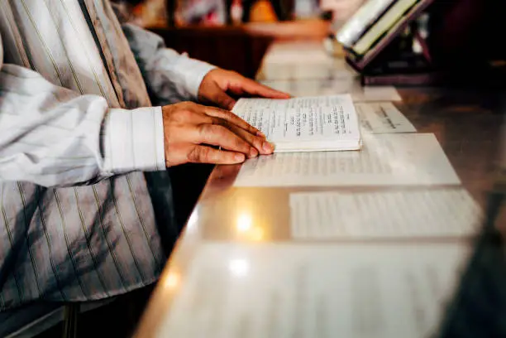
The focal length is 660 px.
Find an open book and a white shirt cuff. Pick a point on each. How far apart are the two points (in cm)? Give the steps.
Open book: pixel (305, 123), depth ~ 100.3 cm
White shirt cuff: pixel (134, 141), depth ~ 93.6 cm
Offset in the image plane ~ 24.9 cm
Depth offset = 100.3 - 93.6 = 6.7 cm
Total distance = sqrt(offset in the image plane**2 + depth offset**2) = sqrt(24.9**2 + 6.7**2) = 25.8 cm
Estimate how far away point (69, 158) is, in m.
0.918
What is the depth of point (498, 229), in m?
0.736
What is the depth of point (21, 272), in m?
1.031
